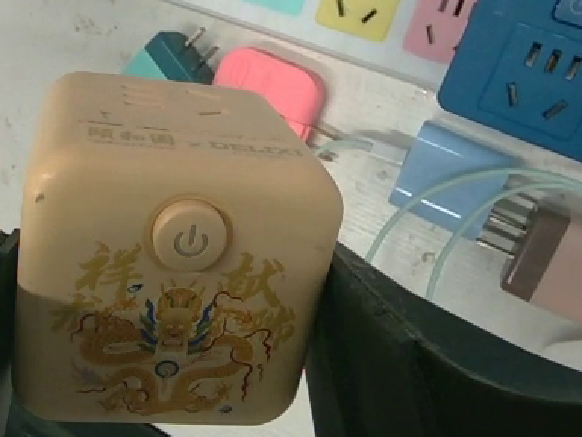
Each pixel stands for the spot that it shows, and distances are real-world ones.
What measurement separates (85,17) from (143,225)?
31.6 cm

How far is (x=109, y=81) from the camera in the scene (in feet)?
0.459

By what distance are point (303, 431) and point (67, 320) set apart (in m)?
0.299

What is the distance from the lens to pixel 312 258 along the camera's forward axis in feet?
0.392

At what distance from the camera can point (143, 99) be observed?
0.132 metres

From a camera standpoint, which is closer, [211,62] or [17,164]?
[211,62]

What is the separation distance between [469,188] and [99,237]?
0.750 ft

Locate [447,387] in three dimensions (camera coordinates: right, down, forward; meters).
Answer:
(0.016, 0.017, 0.074)

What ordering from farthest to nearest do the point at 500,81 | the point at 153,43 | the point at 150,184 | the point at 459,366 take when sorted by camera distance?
the point at 153,43
the point at 500,81
the point at 150,184
the point at 459,366

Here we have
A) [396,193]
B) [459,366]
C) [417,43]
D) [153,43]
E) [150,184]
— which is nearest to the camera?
[459,366]

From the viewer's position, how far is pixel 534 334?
0.337 meters

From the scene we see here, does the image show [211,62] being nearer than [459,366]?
No

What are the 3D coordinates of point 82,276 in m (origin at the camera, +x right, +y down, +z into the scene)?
(-0.035, 0.010, 0.109)

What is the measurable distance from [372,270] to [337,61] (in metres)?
0.237

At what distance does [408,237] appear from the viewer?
347 millimetres

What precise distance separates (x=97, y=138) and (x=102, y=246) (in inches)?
0.72

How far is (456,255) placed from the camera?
1.121 ft

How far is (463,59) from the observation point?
237 millimetres

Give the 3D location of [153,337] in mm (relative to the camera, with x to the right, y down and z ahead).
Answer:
(-25, 21, 118)

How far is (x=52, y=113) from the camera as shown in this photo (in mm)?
118

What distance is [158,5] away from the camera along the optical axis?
0.364 metres

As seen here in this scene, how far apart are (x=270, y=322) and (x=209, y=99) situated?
0.164 feet
